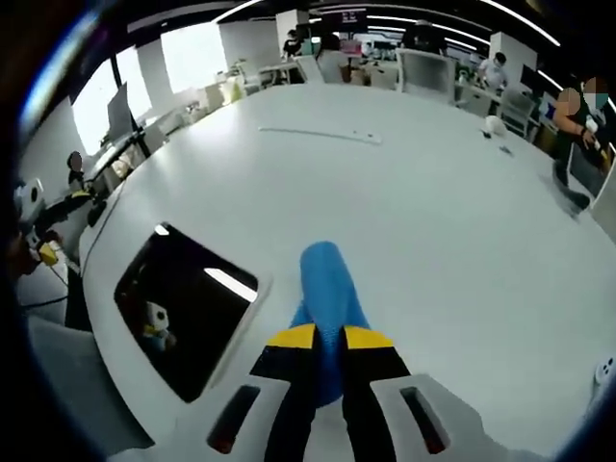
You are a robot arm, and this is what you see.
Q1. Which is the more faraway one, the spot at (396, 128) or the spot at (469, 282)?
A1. In terms of distance to the camera, between the spot at (396, 128) and the spot at (469, 282) the larger belongs to the spot at (396, 128).

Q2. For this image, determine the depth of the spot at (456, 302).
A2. In camera coordinates, the spot at (456, 302) has a depth of 16.1 centimeters.

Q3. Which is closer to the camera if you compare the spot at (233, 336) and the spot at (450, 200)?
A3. Of the two, the spot at (233, 336) and the spot at (450, 200), the one nearest the camera is the spot at (233, 336).

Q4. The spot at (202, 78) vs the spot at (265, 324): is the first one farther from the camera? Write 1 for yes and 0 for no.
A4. 1

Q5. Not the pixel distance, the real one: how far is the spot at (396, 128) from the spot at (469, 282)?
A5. As the crow flies, the spot at (396, 128) to the spot at (469, 282) is 38.0 centimeters.

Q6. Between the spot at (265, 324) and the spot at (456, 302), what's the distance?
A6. distance from the spot at (265, 324) to the spot at (456, 302) is roughly 18.5 centimeters

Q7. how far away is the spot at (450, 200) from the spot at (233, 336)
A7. In the real scene, the spot at (233, 336) and the spot at (450, 200) are separated by 31.5 centimeters, point to point.

